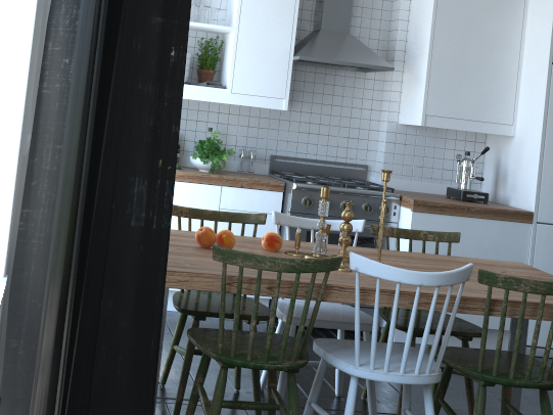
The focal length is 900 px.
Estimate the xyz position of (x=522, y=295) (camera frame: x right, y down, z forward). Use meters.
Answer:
(0.87, 0.30, 3.39)

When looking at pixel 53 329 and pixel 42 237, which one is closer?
pixel 53 329

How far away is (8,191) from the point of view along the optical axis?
7.83 ft

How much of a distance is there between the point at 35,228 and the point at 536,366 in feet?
9.71

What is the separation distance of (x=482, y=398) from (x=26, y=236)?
2.70m

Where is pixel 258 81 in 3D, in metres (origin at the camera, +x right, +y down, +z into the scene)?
(-0.11, -0.81, 5.77)

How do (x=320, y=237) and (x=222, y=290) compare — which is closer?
(x=222, y=290)

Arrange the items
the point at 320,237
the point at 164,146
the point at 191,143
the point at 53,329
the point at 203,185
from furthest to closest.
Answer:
the point at 191,143 → the point at 203,185 → the point at 320,237 → the point at 53,329 → the point at 164,146

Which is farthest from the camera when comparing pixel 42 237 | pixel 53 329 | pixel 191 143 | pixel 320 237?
pixel 191 143

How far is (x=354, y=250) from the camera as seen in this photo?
13.9ft

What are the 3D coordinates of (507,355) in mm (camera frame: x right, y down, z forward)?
(909, 572, 3834)

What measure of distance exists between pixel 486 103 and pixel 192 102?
1927 millimetres

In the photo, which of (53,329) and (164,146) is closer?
(164,146)

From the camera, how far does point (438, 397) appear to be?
3793 millimetres

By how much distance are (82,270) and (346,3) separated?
19.1 ft

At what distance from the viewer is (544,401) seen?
3.58m

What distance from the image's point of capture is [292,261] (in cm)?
313

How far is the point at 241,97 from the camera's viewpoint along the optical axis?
5765 mm

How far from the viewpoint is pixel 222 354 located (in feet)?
10.6

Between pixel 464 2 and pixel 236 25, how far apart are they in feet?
4.91

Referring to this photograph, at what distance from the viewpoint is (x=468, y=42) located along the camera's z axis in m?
5.93

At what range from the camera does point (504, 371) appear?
3.56m

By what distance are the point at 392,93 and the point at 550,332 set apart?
10.0 feet
